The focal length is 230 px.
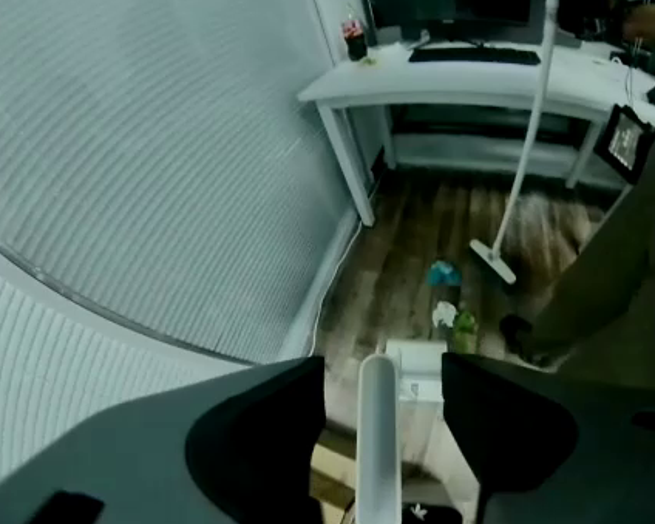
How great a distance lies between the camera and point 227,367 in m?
0.748

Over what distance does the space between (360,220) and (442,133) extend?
84.3 cm

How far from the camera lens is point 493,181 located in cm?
107.8

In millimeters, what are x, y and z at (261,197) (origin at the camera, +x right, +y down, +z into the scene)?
(-215, -205, 746)

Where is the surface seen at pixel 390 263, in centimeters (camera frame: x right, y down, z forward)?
(29.5, 0.9, 107.7)

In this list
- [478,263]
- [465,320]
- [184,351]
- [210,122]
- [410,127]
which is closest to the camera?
[210,122]

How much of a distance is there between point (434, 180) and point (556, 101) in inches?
36.14

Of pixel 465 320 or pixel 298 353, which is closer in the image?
pixel 465 320

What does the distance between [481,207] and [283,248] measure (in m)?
1.006

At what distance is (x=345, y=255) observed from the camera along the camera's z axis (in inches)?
47.09

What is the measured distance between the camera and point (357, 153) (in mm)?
1173

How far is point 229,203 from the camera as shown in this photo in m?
0.649

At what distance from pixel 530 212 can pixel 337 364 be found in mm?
1222

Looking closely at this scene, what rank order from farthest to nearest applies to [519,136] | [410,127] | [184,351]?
[410,127] > [519,136] > [184,351]

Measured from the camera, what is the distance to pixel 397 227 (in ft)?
3.812

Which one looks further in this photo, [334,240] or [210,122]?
[334,240]

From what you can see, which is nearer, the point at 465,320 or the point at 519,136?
the point at 465,320

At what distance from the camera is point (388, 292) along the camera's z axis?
1008mm

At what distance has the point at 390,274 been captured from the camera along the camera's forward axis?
1.050 metres

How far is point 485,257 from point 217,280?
1031mm

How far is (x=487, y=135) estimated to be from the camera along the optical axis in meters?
1.142

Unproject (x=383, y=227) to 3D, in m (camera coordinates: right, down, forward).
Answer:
(0.294, -0.181, 1.195)

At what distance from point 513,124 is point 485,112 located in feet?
0.707
